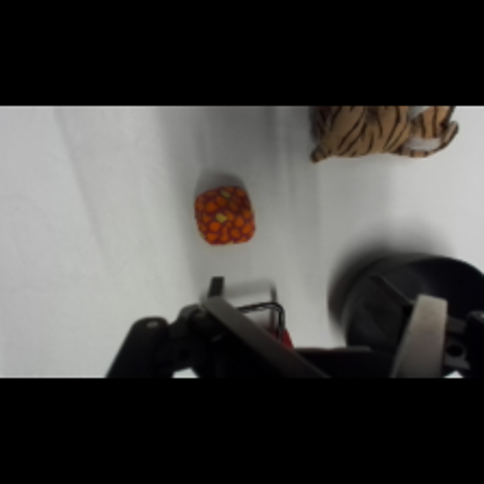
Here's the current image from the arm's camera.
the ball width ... 60 mm
